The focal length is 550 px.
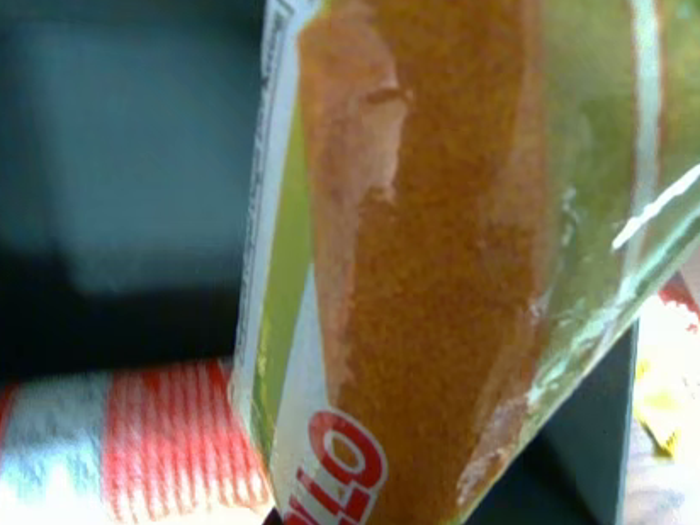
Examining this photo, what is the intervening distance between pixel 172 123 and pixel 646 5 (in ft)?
0.518

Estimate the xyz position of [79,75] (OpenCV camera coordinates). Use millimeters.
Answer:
(-87, -60, 179)

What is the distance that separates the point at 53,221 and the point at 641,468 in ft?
0.978

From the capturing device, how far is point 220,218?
199 mm

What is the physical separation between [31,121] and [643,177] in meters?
0.181

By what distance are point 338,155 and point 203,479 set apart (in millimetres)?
116

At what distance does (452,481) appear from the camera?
6.2 centimetres

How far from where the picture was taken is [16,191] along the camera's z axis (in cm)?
18.0

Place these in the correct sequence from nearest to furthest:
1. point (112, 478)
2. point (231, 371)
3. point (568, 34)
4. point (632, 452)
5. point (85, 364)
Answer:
point (568, 34) < point (112, 478) < point (231, 371) < point (85, 364) < point (632, 452)

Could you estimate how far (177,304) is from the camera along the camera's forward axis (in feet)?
0.657

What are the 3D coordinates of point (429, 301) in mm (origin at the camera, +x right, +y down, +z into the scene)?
(8, 4, 59)

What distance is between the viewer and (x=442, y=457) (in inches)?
2.41

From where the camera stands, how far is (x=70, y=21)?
0.165 meters

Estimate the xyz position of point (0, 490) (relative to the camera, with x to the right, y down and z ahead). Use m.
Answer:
(-0.084, 0.055, 0.133)

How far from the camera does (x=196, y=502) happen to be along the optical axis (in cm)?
14.4

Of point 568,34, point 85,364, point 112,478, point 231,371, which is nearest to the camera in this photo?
point 568,34

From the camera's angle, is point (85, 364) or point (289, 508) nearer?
point (289, 508)

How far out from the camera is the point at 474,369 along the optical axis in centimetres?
6.0

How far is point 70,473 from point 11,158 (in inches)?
4.00

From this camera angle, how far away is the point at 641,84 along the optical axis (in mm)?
64

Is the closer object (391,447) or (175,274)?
(391,447)

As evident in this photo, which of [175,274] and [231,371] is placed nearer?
[231,371]
